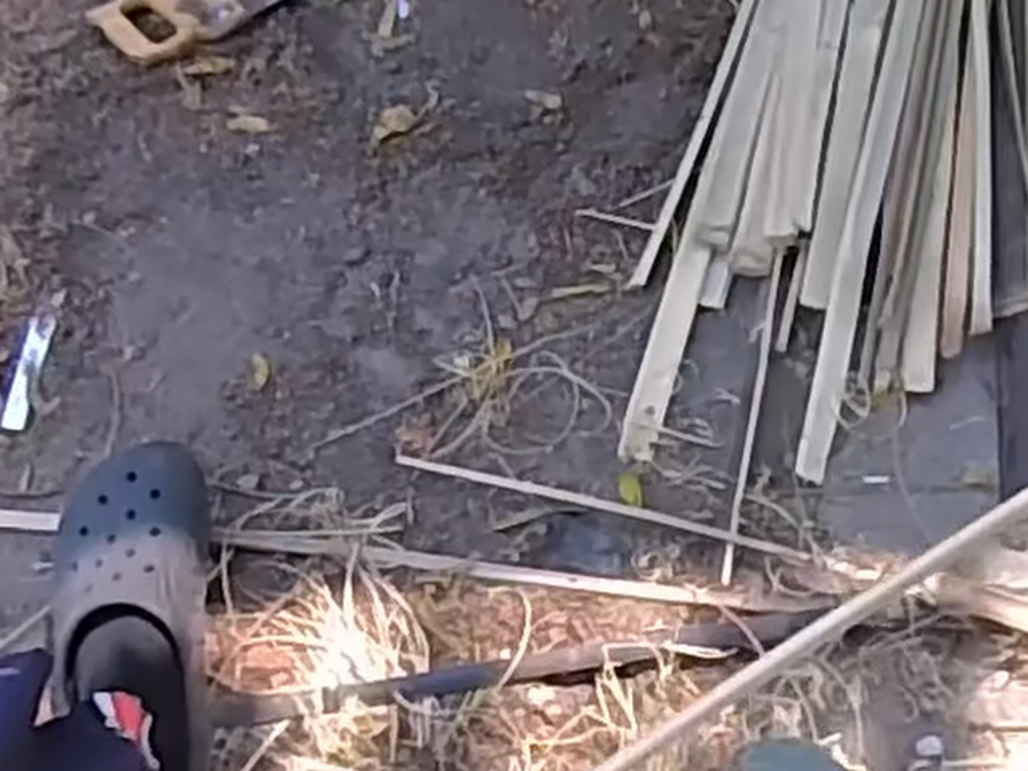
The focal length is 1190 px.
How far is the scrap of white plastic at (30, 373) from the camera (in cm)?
110.6
